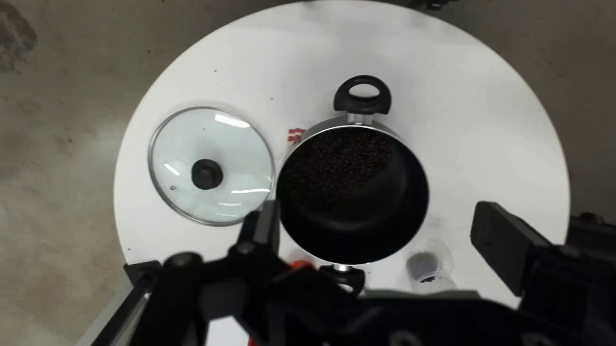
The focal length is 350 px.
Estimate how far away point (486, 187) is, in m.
0.659
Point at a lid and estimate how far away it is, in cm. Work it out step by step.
Pixel: (207, 170)
Edges: (152, 137), (268, 194)
Apparent size = √((268 − 152)² + (194 − 137)²) = 129 px
Physical size ≈ 24.4 cm
Depth = focal length × physical size ÷ apparent size = 350 × 24.4 ÷ 129 = 66.2 cm
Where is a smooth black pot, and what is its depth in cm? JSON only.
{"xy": [373, 207], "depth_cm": 66.1}
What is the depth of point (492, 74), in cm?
58.8
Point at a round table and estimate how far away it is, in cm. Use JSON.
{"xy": [481, 125], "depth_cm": 61.9}
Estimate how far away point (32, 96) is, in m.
1.466
